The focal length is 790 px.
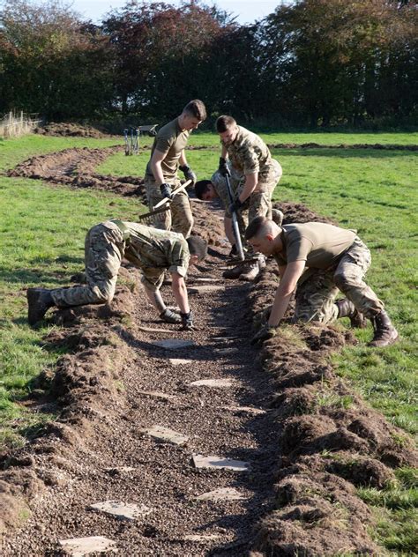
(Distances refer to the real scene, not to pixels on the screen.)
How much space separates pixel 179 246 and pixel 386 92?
38.9 m

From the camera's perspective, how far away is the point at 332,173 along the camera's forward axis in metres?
22.4

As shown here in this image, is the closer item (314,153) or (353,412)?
(353,412)

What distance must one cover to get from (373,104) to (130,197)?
2974 centimetres

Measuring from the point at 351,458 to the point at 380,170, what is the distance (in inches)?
767

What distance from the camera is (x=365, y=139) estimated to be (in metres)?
34.7

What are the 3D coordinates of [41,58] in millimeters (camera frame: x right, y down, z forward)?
(-9754, -12775, 45938)

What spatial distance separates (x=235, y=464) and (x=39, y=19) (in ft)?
156

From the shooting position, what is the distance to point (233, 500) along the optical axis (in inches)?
170

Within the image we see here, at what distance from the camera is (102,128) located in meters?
42.0

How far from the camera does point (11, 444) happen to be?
4.70m

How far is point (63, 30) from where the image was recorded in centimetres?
4766

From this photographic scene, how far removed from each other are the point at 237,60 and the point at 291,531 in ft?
149

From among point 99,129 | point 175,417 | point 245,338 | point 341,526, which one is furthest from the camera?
point 99,129

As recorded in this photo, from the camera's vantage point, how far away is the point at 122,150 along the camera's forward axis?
100ft

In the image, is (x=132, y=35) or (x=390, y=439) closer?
(x=390, y=439)

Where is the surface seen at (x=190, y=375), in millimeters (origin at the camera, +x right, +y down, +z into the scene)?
(-156, 801, 6500)

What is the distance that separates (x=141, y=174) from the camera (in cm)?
2158

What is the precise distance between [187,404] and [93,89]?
1642 inches

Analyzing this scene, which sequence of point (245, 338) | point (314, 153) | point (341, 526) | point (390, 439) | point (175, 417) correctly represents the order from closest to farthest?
point (341, 526)
point (390, 439)
point (175, 417)
point (245, 338)
point (314, 153)

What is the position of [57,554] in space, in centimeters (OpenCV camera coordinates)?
(-70, 129, 368)

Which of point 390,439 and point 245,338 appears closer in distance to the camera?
point 390,439

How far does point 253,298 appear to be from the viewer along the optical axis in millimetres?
8602
